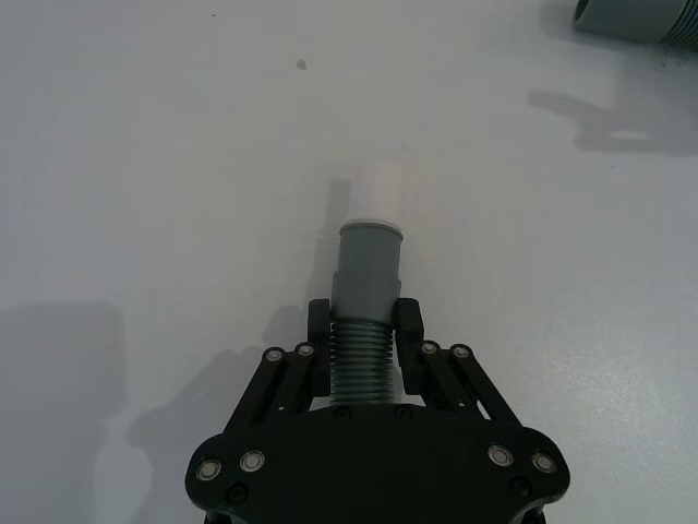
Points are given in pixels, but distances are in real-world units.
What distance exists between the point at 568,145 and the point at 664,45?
94 mm

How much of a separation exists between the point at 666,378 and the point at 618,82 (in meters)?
0.149

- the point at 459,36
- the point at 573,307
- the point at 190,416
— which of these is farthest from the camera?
the point at 459,36

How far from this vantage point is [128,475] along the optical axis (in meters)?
0.148

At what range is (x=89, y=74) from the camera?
0.620 ft

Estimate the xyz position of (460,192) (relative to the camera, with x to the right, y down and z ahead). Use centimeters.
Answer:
(5.1, -3.2, 19.2)

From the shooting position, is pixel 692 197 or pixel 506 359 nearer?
pixel 506 359

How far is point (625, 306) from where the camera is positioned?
0.187m

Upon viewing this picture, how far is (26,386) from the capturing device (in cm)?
15.3

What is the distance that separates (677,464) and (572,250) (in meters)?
0.094

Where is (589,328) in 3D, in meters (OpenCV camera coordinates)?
(0.103, 0.027, 0.182)

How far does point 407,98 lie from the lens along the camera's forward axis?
203 mm

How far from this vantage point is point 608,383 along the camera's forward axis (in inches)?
6.94

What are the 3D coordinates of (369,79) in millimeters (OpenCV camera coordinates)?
(10, -88, 203)

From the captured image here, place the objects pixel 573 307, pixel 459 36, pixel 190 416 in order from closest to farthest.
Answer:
pixel 190 416 → pixel 573 307 → pixel 459 36

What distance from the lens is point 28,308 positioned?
0.160 m

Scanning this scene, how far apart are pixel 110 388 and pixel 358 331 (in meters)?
0.093

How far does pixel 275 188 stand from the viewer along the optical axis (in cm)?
18.3

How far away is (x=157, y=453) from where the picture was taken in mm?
150

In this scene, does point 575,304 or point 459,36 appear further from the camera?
point 459,36

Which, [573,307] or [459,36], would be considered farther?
[459,36]

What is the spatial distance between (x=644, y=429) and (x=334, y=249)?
0.146 m
